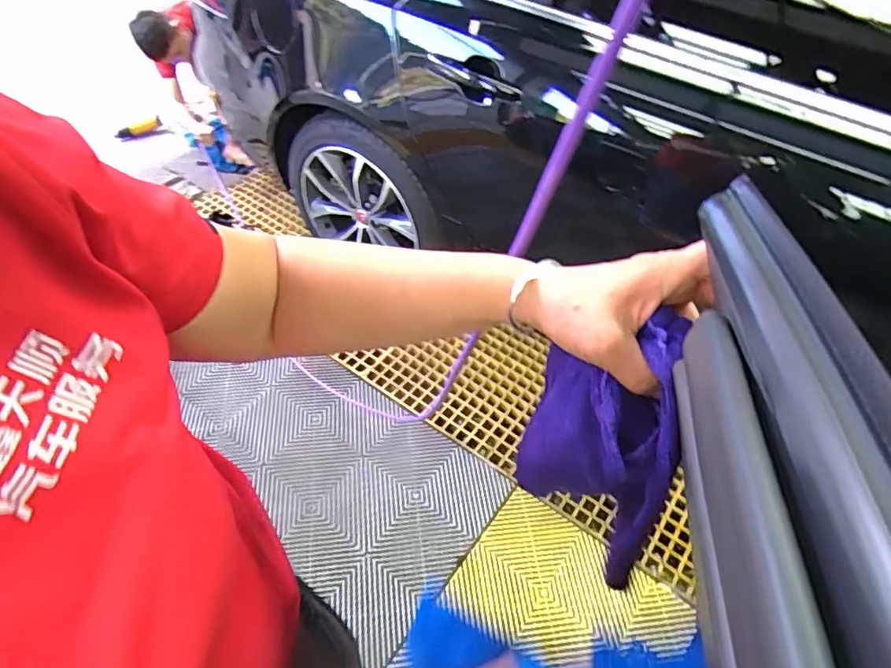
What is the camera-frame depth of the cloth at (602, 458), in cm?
35.0
